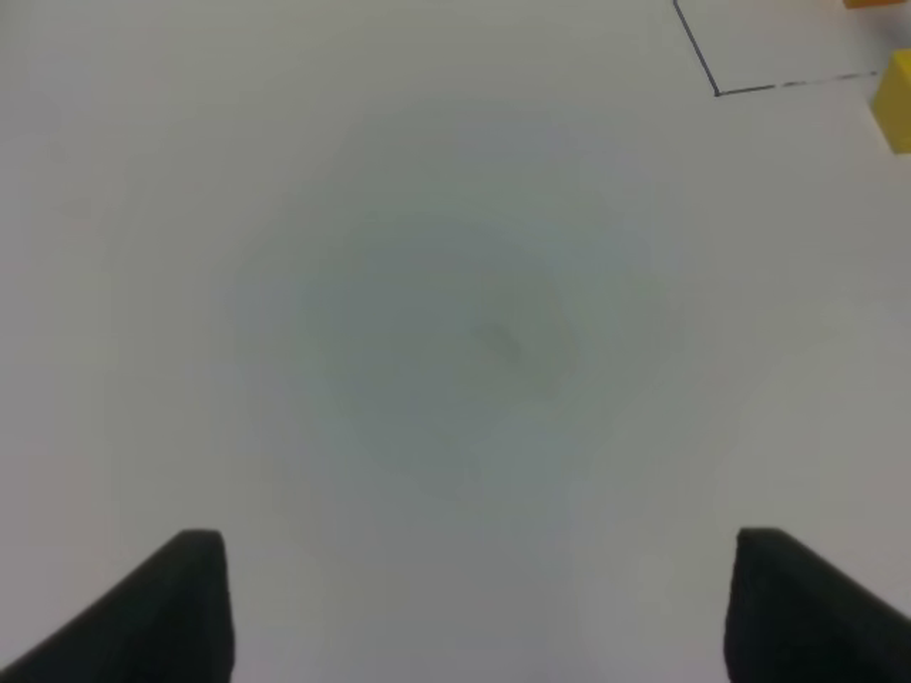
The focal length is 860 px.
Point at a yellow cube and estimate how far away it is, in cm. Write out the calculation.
Location: (893, 98)
Opposite edges: (891, 57), (891, 147)
Span in pixels = 147 − 57 = 90 px
Actual span ≈ 5.1 cm
Distance from the camera = focal length × actual span / span in pixels = 860 × 5.1 / 90 = 48.7 cm
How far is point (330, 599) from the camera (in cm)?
35.9
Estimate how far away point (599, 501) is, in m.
0.38
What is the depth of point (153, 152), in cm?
51.7
